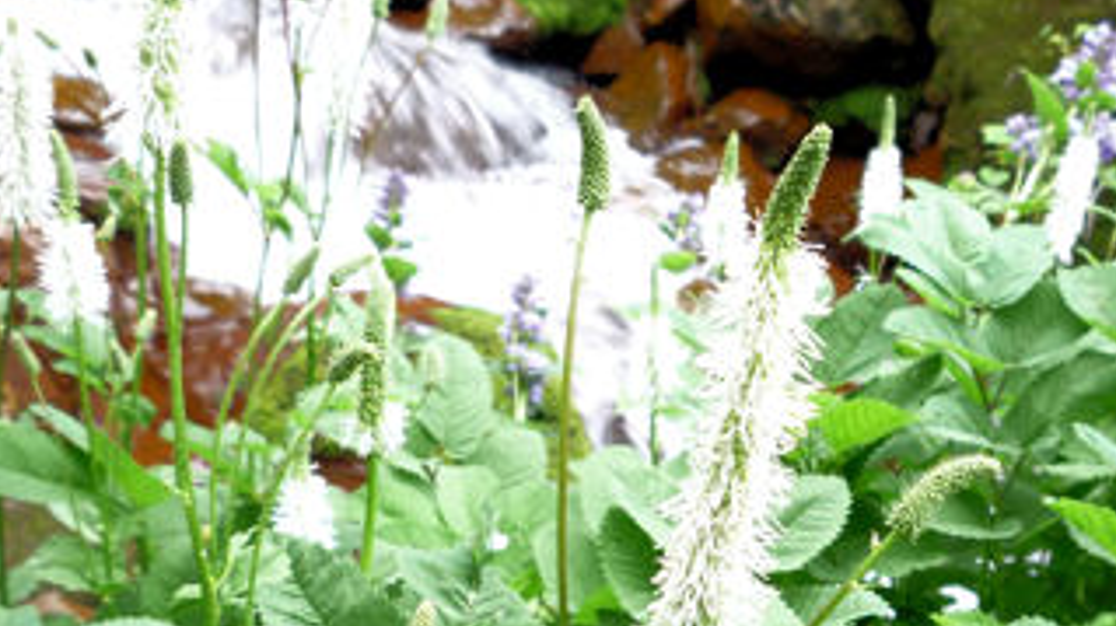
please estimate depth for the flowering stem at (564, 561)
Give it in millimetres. 514 mm
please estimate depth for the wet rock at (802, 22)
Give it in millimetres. 3496 mm
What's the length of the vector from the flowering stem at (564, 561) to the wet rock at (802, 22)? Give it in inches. 122.4 in
